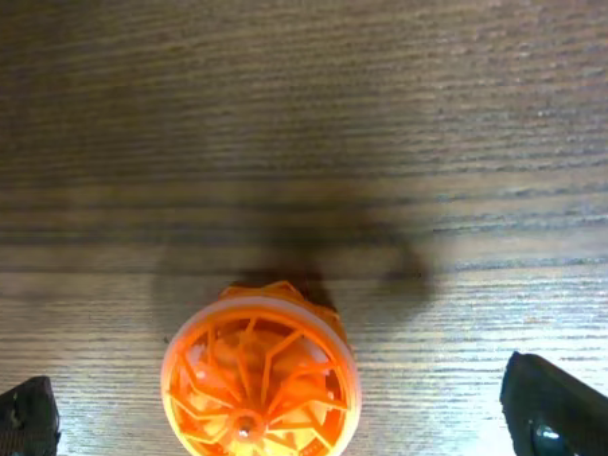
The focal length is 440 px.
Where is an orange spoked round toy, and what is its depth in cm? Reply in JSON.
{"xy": [262, 402], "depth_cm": 10.3}
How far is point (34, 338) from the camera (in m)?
0.150
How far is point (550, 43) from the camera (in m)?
0.108
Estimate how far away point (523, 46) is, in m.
0.109
